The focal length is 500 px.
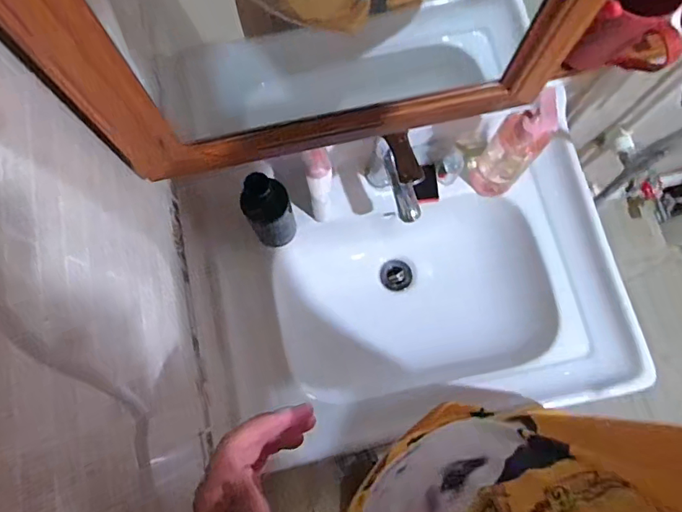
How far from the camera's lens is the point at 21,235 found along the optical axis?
30.2 centimetres

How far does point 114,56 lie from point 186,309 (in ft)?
1.145

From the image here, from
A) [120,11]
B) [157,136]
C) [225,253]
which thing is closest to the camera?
[157,136]

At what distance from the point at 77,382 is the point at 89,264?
3.90 inches

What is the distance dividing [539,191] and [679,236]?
3.550 ft

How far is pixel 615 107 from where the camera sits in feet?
3.331

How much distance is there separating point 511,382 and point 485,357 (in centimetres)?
6.1

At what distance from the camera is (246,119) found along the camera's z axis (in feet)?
3.042

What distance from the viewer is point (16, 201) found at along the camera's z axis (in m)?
0.303

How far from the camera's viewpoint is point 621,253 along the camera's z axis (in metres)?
1.750

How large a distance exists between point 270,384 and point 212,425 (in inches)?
6.41

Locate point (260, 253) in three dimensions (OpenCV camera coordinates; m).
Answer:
(-0.132, -0.004, 0.804)

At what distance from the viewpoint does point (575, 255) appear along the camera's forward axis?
2.607 feet

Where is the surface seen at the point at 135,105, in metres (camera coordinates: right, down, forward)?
(-0.162, -0.119, 0.384)

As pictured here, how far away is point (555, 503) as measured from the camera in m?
0.285

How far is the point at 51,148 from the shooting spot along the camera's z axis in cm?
35.8

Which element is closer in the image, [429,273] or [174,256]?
[174,256]

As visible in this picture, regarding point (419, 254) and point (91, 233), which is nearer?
point (91, 233)

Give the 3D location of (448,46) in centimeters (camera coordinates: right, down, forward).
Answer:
(19.2, -37.7, 89.9)

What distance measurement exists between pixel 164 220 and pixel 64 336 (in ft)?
0.974

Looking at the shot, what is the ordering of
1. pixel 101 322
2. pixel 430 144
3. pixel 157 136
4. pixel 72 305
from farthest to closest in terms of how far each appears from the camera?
pixel 430 144, pixel 157 136, pixel 101 322, pixel 72 305

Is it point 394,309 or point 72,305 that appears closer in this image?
point 72,305

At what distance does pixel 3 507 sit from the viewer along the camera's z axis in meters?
0.240
